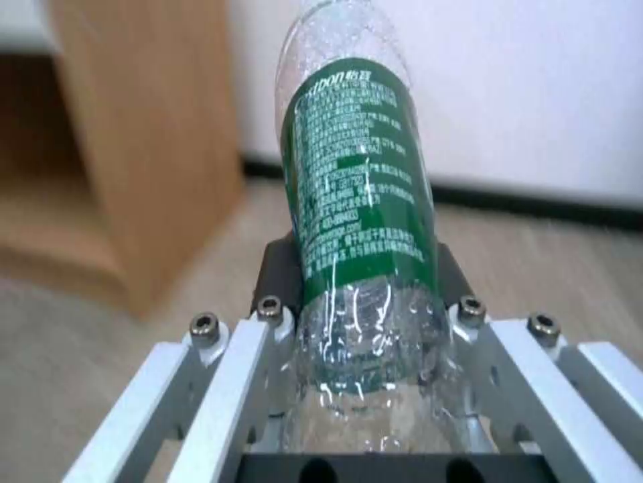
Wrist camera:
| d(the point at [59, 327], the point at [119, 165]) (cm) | 25.7 |
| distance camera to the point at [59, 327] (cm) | 49.8 |
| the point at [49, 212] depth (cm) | 60.3 |
